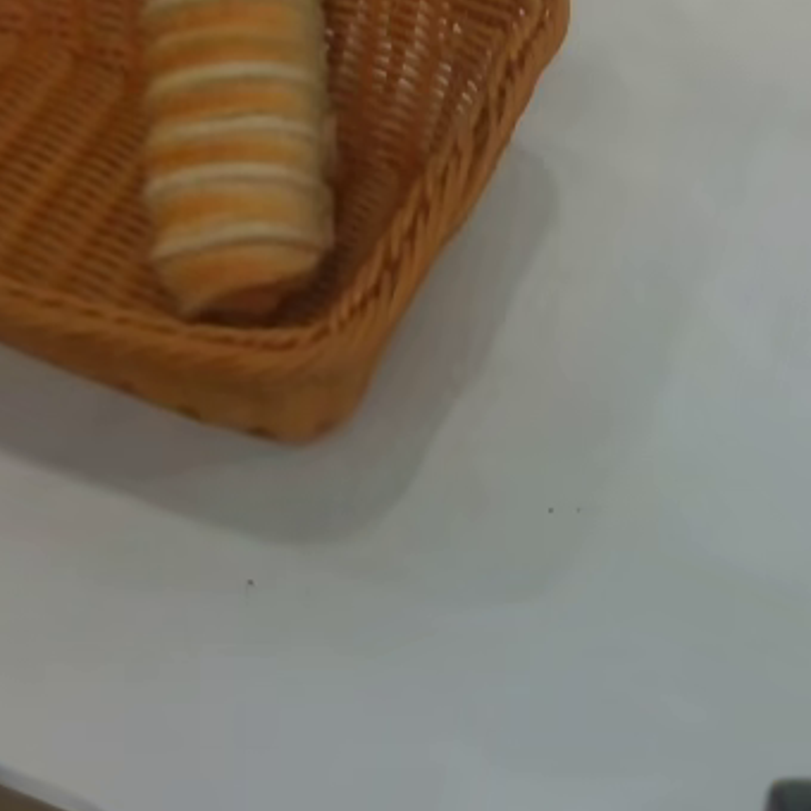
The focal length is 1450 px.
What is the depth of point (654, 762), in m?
0.441
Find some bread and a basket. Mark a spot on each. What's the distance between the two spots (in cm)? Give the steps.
Bread: pixel (237, 120), depth ≈ 47.3 cm
Basket: pixel (389, 299), depth ≈ 40.5 cm
Offset in the image plane ≈ 8.7 cm
Depth offset = 47.3 − 40.5 = 6.8 cm
Distance = √(offset in the image plane² + depth offset²) = √(8.7² + 6.8²) = 11.0 cm
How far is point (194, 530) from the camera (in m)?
0.471
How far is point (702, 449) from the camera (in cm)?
50.1
